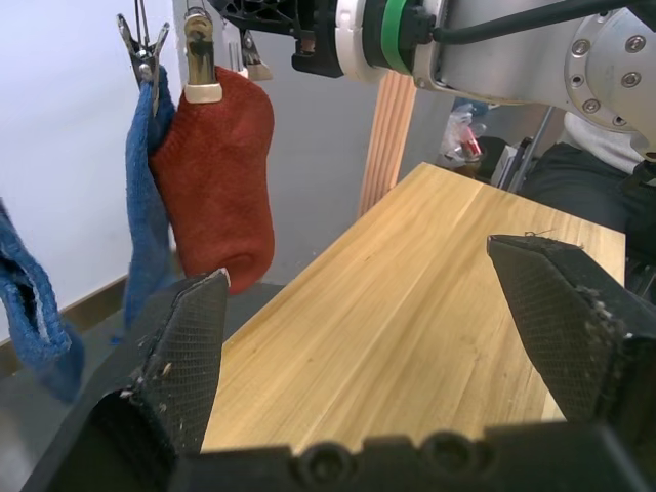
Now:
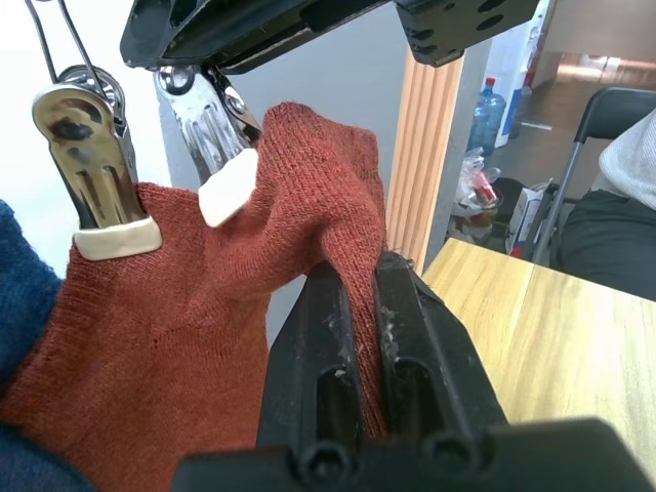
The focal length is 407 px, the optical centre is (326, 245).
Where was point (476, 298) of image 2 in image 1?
[434, 201]
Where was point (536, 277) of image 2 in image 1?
[483, 192]
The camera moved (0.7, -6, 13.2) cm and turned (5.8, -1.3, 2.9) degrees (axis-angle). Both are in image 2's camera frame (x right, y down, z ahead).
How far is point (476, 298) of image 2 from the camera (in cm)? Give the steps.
Same point in image 1: (434, 201)
Lens distortion: small
Corrected for the turn = (434, 201) rotated by (-5.8, 1.3, -2.9) degrees = (442, 237)
Disparity in y = 237 - 298 = -61 px
Pixels from centre = 237 - 245 = -8 px
Depth = (focal length * move down - pixels from centre * move ahead) / disparity = (407 * (-6) - (-8) * 13.2) / (-61) = (-2442 - (-105.6)) / (-61) = -2336.4 / (-61) = 38.3 cm
